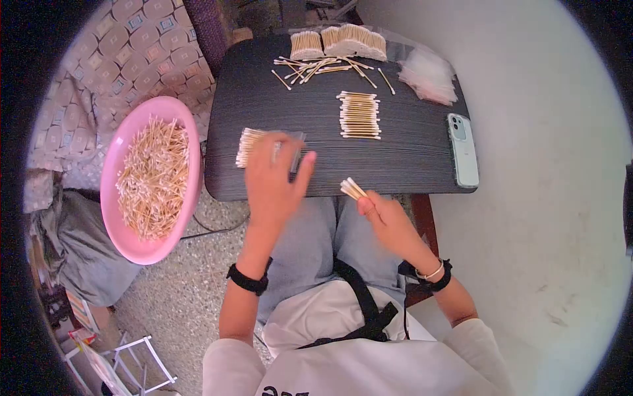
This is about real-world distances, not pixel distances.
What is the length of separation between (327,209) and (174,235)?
11.45 inches

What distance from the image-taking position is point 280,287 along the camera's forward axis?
387 mm

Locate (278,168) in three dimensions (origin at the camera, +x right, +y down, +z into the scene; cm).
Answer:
(-6.5, -5.1, 24.0)

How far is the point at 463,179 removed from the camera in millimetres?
361

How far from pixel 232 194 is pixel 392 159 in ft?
0.95

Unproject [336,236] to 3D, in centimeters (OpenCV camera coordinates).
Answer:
(1.0, 6.0, 44.2)

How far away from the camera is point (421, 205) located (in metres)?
0.79

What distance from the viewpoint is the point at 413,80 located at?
341 mm

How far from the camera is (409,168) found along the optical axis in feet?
1.15

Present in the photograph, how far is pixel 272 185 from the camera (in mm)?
241

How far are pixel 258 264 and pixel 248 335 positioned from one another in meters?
0.14

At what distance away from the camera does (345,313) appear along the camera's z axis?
1.142ft

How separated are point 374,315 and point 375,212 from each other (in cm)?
21.3

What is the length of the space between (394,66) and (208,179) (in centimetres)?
45.5

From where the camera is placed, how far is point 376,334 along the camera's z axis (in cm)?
32.2

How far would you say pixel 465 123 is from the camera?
36.3cm

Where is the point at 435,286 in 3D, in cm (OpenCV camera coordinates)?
(17.5, 13.0, 29.2)

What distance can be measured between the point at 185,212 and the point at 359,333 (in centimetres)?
37.4
